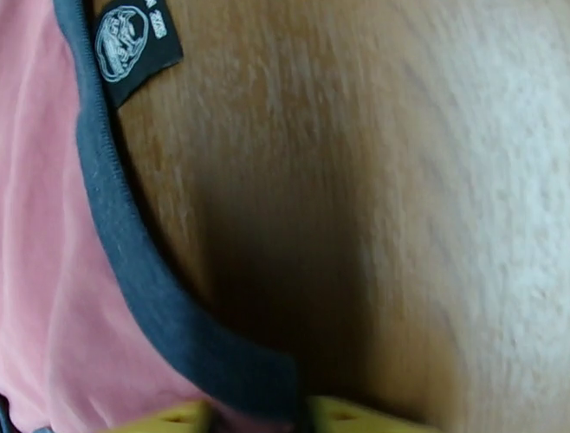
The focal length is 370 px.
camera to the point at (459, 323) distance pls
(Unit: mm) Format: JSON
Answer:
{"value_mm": 69}
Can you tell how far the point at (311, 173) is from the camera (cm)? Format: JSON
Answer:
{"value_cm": 7.8}
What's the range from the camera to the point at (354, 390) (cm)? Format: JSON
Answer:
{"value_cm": 8.0}
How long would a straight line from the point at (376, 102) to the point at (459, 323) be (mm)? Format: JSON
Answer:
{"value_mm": 49}
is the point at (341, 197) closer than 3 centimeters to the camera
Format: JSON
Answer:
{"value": false}
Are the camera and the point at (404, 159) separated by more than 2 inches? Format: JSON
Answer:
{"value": true}
